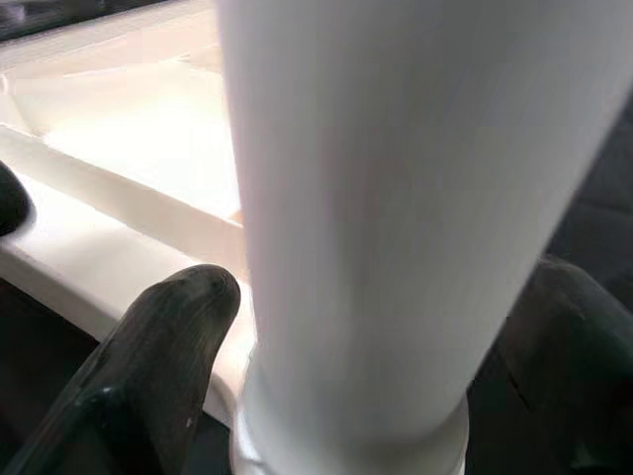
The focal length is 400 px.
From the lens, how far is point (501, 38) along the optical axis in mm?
41

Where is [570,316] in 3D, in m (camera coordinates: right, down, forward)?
(0.042, 0.014, 0.067)

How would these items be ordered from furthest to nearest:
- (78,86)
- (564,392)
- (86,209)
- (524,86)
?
(78,86)
(86,209)
(564,392)
(524,86)

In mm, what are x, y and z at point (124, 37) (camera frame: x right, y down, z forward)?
(-146, -148, 302)

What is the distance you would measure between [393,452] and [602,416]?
3.3 cm

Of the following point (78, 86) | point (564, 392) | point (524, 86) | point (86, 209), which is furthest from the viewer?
point (78, 86)

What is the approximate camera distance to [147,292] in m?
0.075

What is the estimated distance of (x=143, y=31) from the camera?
312 mm

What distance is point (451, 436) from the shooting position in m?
0.075

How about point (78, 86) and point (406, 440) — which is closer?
point (406, 440)

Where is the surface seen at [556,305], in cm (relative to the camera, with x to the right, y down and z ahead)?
(4.1, 1.2, 6.8)

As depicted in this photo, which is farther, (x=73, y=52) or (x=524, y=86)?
(x=73, y=52)

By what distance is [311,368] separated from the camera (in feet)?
0.206

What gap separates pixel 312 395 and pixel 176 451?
0.077ft

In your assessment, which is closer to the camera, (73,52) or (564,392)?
(564,392)

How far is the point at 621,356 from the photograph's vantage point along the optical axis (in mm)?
61

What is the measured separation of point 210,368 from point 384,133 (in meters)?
0.057

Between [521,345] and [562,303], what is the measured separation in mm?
10

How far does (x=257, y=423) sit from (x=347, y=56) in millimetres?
66

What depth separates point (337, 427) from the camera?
0.066 meters

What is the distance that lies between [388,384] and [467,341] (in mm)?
16

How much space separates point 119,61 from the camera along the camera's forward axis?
0.298m

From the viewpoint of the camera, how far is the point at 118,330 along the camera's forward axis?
66 mm
